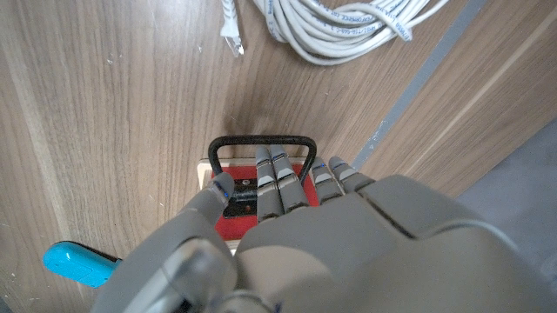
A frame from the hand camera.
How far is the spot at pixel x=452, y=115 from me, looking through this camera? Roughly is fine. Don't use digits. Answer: ten inches
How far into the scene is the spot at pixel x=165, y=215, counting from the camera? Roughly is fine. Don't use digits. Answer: eleven inches
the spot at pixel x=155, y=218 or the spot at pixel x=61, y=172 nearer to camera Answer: the spot at pixel x=61, y=172
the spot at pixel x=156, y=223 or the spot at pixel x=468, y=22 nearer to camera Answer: the spot at pixel x=468, y=22
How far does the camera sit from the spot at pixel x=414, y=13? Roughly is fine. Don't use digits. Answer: six inches
